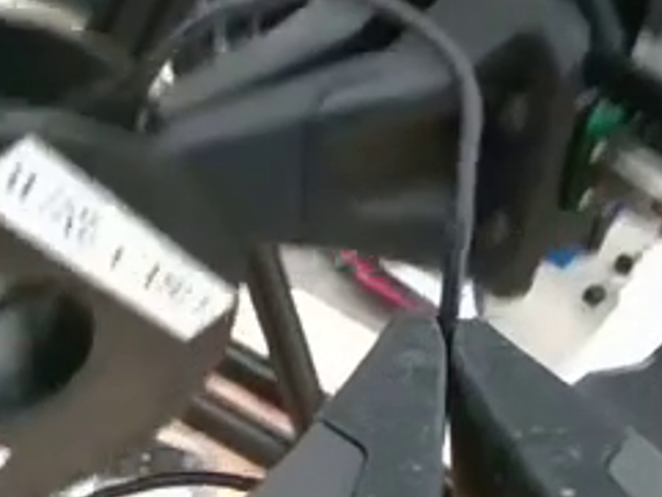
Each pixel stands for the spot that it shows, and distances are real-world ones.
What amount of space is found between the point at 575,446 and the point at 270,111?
0.285 feet

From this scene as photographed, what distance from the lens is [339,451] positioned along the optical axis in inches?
2.79

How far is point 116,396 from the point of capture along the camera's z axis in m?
0.135

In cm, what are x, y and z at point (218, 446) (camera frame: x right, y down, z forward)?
(-6.8, 11.9, 55.0)

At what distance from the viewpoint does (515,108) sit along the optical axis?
14.8cm

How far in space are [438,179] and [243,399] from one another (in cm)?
43.4

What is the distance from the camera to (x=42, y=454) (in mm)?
136

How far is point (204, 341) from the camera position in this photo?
0.137 metres

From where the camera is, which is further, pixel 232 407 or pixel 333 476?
pixel 232 407

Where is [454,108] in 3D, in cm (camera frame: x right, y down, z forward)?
(2.1, -2.4, 15.0)

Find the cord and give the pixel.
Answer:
(460, 262)

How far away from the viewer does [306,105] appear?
0.145m

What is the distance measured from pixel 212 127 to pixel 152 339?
0.035 m

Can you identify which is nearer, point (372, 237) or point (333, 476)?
point (333, 476)

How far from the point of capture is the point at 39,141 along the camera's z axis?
0.109 metres

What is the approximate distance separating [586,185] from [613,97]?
16mm

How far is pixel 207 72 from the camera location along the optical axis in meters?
0.154

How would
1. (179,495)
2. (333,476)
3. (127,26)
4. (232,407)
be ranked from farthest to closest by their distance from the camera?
(232,407) > (179,495) > (127,26) > (333,476)
